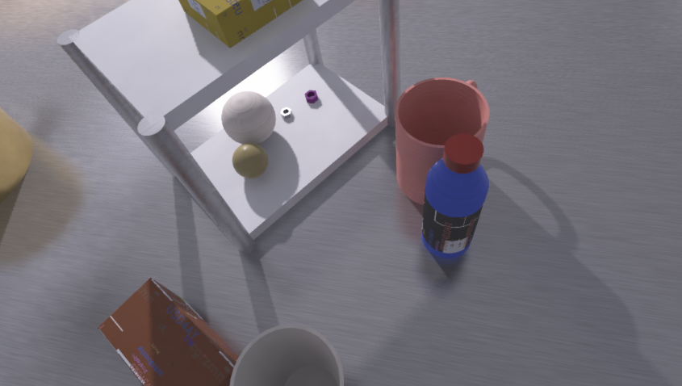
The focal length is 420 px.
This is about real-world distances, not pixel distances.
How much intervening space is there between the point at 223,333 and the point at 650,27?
0.685 m

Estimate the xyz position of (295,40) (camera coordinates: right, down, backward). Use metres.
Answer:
(-0.038, -0.128, -0.355)

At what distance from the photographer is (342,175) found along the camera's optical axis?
52.5 cm

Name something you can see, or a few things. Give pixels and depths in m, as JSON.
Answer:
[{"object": "mug", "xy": [433, 124], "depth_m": 0.495}, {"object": "ball", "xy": [248, 117], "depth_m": 0.494}, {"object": "bottle", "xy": [454, 197], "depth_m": 0.352}]

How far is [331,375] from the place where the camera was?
1.328 feet

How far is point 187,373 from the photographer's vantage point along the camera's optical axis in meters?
0.352

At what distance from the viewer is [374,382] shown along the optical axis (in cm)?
40.0

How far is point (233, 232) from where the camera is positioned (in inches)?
17.35

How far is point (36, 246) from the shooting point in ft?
1.736

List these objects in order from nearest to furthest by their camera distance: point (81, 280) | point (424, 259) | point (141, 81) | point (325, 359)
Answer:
point (141, 81) < point (325, 359) < point (424, 259) < point (81, 280)

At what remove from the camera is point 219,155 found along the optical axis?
0.545 metres

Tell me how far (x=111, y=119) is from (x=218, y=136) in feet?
0.632

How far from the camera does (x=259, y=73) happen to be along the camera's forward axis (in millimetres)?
640

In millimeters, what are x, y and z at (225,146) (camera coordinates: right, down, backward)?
(-151, -61, -551)

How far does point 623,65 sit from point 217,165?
549mm

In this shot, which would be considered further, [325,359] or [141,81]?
[325,359]

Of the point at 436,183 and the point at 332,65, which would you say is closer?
the point at 436,183

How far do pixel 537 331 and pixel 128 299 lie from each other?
38.8 cm
